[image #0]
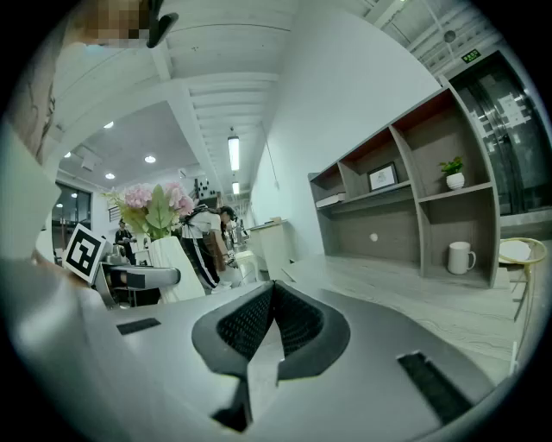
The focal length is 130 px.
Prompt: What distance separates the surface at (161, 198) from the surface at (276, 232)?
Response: 127 cm

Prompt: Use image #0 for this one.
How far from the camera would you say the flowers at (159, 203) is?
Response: 17 cm

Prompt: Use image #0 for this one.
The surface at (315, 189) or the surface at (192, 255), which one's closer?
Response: the surface at (315, 189)

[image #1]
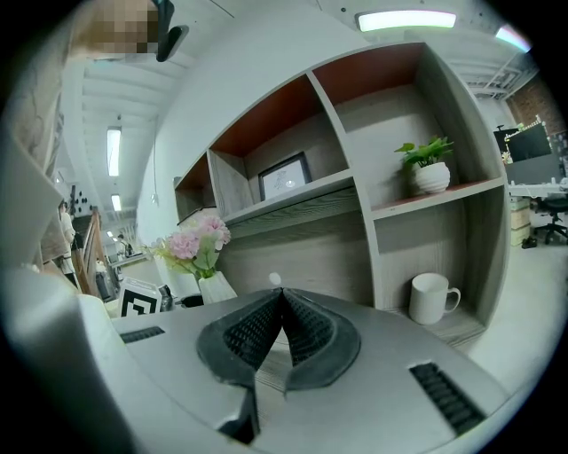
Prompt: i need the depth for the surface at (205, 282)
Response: 21 cm

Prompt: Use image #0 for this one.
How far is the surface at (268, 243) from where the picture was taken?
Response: 138 cm

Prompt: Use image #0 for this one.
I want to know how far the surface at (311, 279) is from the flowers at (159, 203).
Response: 60 cm

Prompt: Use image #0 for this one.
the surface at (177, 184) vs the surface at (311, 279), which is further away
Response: the surface at (311, 279)

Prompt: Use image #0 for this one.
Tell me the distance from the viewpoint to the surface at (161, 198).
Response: 17 cm

